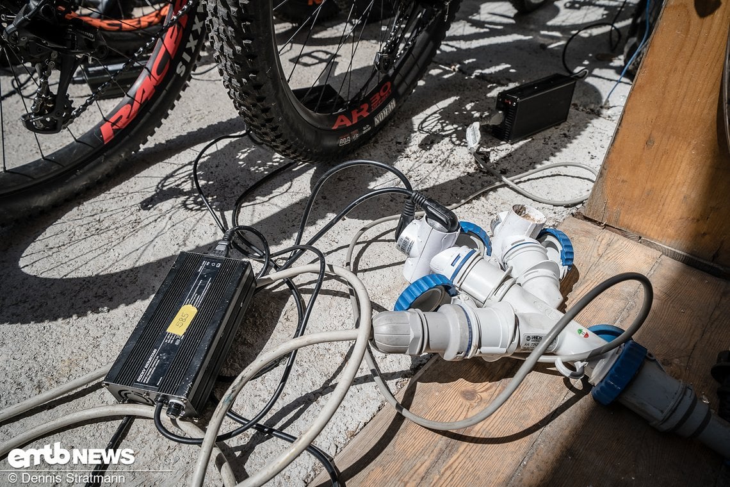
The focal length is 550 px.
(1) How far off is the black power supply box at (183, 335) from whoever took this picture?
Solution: 0.519 metres
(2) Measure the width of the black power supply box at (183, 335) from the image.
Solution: 0.086 metres
